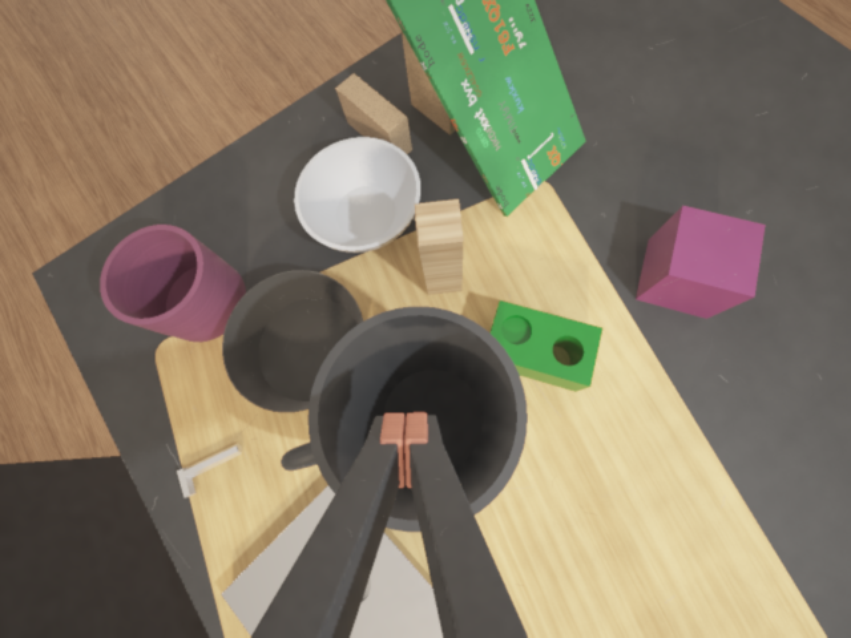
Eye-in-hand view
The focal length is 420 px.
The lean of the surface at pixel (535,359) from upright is 90°.
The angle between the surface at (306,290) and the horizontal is 75°.
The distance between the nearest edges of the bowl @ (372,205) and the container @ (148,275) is 68 mm.
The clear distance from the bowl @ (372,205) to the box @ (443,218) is 19 mm.
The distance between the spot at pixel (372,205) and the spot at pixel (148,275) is 187 mm.
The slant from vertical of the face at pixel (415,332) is 2°.
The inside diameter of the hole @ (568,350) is 21 mm.
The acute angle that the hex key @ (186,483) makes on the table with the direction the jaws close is 25°.
